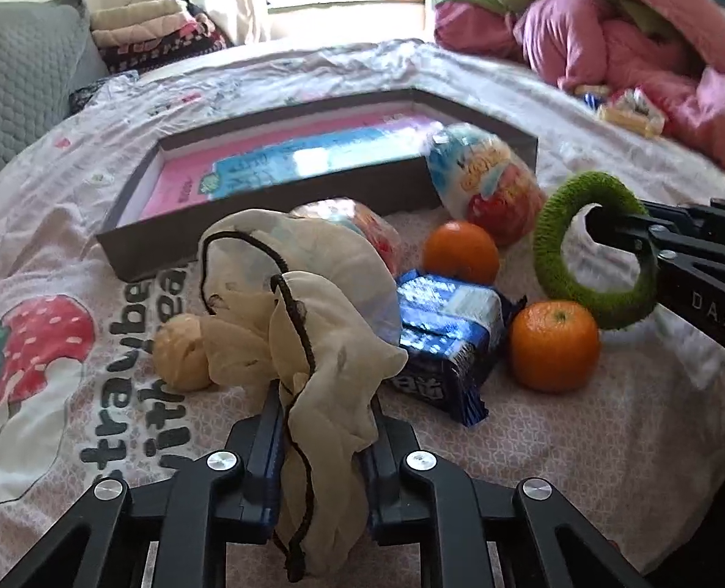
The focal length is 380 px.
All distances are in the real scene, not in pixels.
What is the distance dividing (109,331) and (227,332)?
111 mm

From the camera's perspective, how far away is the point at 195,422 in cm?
13.1

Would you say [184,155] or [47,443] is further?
[184,155]

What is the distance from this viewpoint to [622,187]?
0.15 m

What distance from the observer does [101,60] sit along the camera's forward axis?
124.1 cm

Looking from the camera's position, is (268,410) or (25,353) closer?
(268,410)

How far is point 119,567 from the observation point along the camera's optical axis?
0.04 meters

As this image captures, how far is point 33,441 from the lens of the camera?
0.364ft

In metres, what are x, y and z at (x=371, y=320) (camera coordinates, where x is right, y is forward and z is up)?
(0.003, 0.106, -0.007)

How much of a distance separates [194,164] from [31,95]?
3.326 feet

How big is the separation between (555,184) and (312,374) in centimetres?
25.3

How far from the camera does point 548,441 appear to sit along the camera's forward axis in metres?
0.12

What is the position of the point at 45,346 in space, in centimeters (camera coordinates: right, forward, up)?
(-17.0, 15.0, -2.9)

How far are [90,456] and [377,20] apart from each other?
10.570ft

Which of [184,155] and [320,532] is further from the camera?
[184,155]

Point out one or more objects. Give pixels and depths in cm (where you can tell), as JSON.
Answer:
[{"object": "biscuit packet", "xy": [448, 343], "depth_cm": 12.9}, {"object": "tray", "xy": [263, 196], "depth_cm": 20.0}, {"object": "ring", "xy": [571, 270]}, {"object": "drawstring pouch", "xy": [326, 361], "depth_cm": 8.6}, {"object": "bed", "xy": [607, 422], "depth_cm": 11.9}, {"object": "booklet", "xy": [308, 160], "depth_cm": 30.5}]

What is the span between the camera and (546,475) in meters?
0.11

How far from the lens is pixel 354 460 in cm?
8.5
